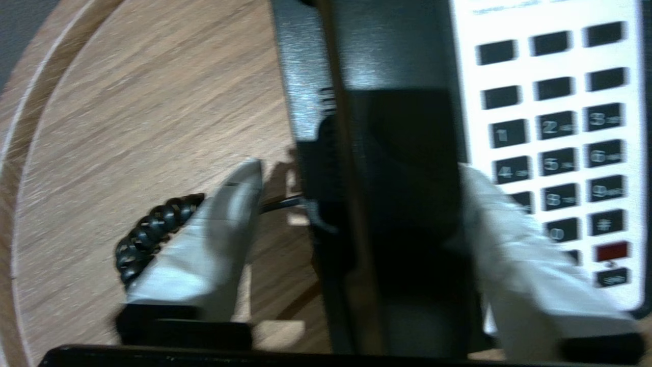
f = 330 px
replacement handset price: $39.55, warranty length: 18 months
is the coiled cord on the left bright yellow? no, the coiled cord is black.
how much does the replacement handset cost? $39.55
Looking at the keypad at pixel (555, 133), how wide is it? 1.0 cm
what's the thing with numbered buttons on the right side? a phone keypad
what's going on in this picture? a gripper with two pale, blurry fingers is reaching over a dark desk phone with a keypad and a coiled black cord, on a wood-grain surface.
